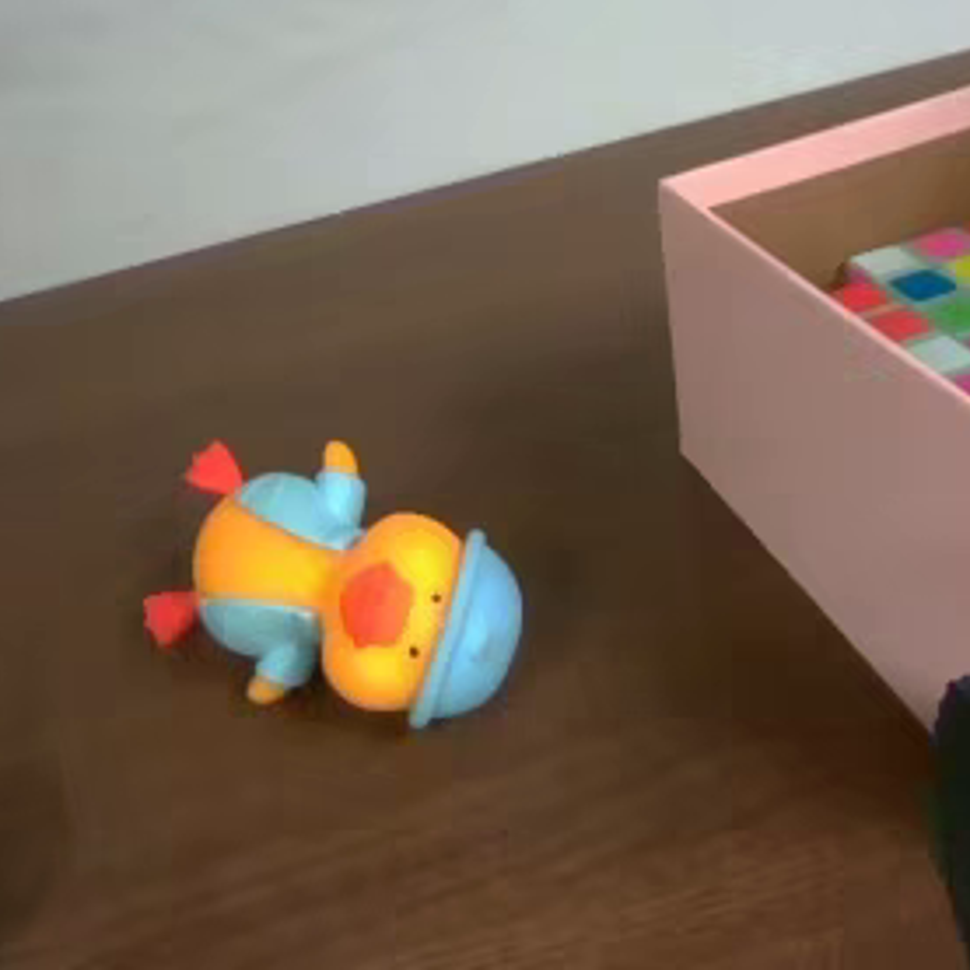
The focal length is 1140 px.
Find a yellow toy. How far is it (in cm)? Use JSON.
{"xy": [383, 600], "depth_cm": 29.1}
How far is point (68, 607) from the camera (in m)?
0.384
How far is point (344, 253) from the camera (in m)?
0.579
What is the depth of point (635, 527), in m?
0.364
